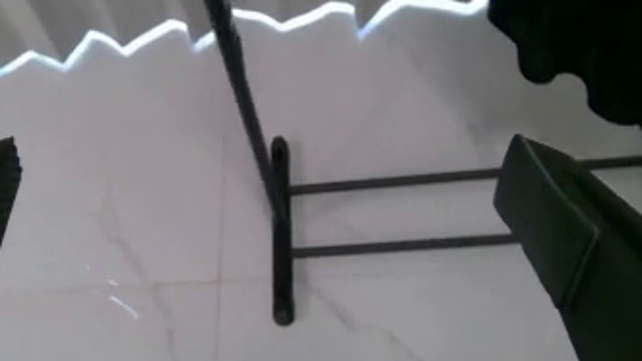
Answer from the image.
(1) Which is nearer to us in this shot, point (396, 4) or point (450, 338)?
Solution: Pretty sure it's point (450, 338).
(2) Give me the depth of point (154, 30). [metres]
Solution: Looks like 1.54 m.
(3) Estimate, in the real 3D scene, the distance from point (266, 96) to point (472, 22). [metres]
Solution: 0.50 m or so.
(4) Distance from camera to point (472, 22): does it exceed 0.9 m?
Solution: Yes
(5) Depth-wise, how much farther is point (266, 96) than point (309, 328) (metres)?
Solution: Around 0.27 m deeper.
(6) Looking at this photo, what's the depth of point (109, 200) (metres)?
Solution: About 1.33 m.
